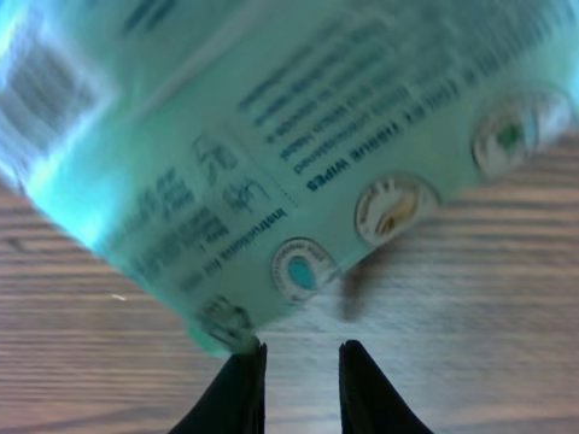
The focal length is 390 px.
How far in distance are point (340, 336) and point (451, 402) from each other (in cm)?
4.3

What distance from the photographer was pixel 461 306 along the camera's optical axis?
0.323 ft

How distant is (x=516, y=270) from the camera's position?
92 millimetres

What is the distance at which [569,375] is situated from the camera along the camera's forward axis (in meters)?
0.106

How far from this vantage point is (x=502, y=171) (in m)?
0.080

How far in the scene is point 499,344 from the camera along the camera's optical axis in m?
0.103

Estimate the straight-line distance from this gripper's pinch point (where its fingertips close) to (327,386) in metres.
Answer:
0.030

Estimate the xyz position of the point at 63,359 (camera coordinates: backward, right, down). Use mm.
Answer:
(-125, -70, 44)

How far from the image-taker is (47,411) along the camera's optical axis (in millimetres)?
140

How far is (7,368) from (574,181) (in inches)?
6.64

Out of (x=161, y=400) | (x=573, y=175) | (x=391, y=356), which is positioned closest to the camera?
(x=573, y=175)

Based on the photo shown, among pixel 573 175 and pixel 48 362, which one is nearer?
pixel 573 175

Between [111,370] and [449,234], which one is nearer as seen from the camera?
[449,234]

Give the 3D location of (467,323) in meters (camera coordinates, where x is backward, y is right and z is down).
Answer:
(-0.101, 0.047, 0.028)

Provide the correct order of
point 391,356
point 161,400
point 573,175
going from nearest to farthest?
1. point 573,175
2. point 391,356
3. point 161,400

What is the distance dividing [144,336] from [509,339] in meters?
0.103

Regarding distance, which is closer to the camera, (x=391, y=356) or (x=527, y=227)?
(x=527, y=227)

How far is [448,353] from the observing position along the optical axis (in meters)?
0.107

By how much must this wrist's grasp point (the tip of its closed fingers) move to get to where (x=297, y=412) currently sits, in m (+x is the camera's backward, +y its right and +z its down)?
(-0.031, -0.003, 0.029)

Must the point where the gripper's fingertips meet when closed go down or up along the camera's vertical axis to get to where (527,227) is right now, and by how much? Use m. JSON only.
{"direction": "up", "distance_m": 0.032}

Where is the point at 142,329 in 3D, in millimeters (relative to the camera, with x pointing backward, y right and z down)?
(-115, -42, 32)

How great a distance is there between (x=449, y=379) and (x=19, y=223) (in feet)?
0.406

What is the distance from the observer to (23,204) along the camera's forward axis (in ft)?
0.325

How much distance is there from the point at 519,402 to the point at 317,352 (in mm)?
63

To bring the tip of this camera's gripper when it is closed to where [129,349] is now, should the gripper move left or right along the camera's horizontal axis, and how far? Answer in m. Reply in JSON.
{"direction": "left", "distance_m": 0.053}

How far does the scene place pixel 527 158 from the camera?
3.09 inches
